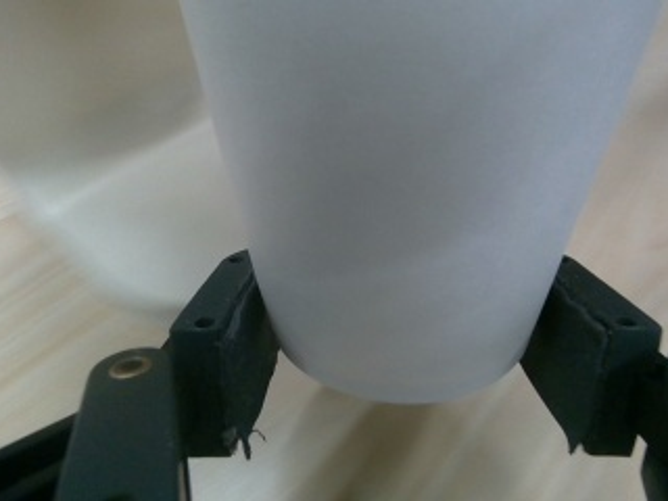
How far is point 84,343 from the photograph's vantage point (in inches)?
5.62

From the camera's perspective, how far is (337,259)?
0.198 feet

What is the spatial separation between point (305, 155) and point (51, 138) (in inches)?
6.67

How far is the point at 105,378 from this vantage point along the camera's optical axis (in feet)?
0.211

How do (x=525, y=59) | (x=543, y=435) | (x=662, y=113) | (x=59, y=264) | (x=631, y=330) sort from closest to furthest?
(x=525, y=59) < (x=631, y=330) < (x=543, y=435) < (x=59, y=264) < (x=662, y=113)

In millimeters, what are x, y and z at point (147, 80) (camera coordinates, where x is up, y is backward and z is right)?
(69, -186, -76)

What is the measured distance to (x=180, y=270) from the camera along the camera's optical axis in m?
0.157

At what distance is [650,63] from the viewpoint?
241 mm

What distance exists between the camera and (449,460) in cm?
11.5

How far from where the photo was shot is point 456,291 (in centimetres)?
6.1

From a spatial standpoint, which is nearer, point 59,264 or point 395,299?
point 395,299

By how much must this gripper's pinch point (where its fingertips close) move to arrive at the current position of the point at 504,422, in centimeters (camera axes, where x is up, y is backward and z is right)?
(-4.0, -0.8, 3.1)

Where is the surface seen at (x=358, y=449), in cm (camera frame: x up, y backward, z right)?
(-5.2, -11.8, 0.6)

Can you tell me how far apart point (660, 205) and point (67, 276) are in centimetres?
22.1

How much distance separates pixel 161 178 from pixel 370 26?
15.9cm

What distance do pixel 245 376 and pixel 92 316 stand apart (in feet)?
0.313

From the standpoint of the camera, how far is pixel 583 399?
71mm

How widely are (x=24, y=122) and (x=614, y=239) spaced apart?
22.4 cm

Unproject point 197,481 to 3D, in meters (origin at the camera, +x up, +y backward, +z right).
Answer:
(-0.059, -0.117, -0.035)

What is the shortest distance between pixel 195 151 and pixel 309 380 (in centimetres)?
11.1

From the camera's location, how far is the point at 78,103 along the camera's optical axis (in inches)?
6.98

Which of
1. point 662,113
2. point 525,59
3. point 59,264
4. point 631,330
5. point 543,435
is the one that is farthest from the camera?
point 662,113

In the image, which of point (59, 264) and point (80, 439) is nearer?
point (80, 439)

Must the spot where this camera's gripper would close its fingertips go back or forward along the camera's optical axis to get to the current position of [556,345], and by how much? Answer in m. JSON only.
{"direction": "back", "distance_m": 0.033}

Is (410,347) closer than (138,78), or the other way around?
(410,347)

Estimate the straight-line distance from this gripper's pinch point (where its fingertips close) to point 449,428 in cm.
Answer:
4.5

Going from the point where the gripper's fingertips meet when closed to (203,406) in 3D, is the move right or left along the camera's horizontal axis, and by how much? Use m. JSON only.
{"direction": "left", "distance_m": 0.035}
